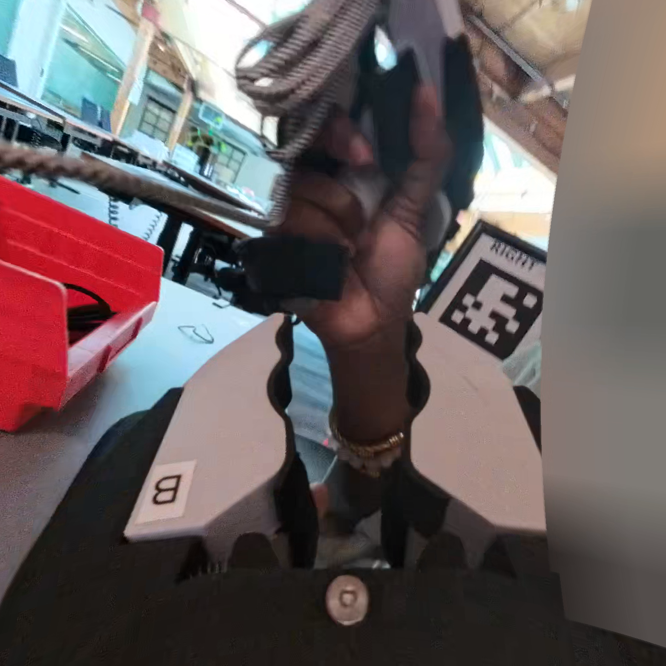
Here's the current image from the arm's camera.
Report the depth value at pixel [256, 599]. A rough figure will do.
5cm or so.
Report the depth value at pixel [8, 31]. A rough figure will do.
473cm or so.
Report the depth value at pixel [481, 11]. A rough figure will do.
353cm or so.
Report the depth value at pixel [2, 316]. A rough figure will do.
20cm or so.
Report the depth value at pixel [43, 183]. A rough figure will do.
409cm or so.
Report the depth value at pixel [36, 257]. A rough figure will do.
37cm or so.
